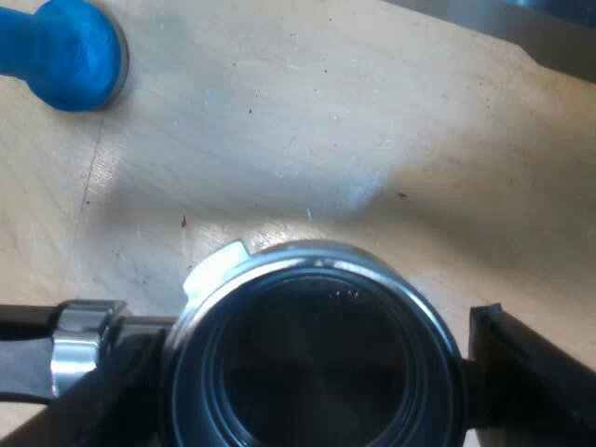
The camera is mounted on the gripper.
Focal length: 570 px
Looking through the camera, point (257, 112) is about 0.254 meters away.
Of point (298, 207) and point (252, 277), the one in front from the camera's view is point (252, 277).
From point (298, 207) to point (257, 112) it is 0.046 meters.
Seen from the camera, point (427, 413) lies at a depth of 0.117 meters.
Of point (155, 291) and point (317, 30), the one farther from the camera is point (155, 291).
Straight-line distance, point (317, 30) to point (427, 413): 0.176 meters.
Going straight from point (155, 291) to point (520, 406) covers 0.216 meters.
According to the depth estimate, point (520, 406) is 0.094 meters from the camera.
